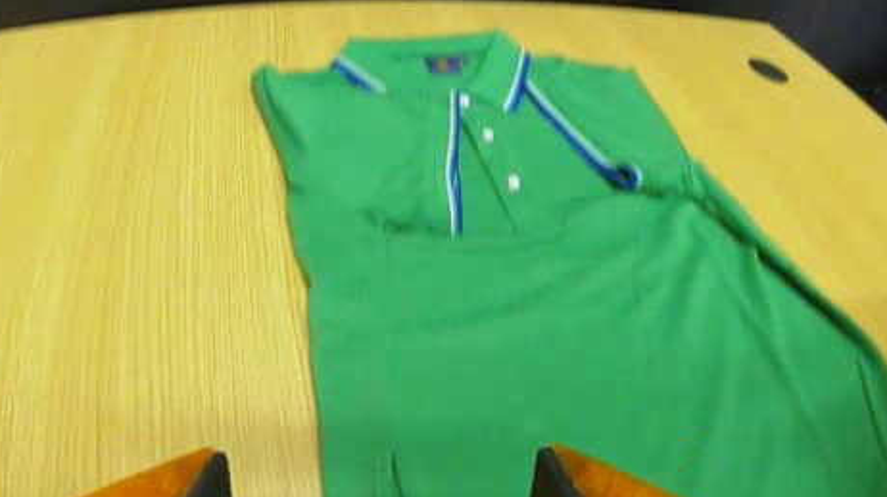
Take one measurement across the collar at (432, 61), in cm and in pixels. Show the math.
Actual span ≈ 14.9 cm
Opposite edges: (342, 50), (527, 73)
Span in pixels = √((527 − 342)² + (73 − 50)²) = 186 px
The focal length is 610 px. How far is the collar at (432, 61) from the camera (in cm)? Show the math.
Distance from the camera = focal length × actual span ÷ span in pixels = 610 × 14.9 ÷ 186 = 48.9 cm
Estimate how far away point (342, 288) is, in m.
0.306
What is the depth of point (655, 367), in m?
0.276
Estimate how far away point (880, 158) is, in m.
0.451
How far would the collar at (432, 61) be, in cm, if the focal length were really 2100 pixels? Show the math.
Distance from the camera = focal length × actual span ÷ span in pixels = 2100 × 14.9 ÷ 186 = 168.2 cm
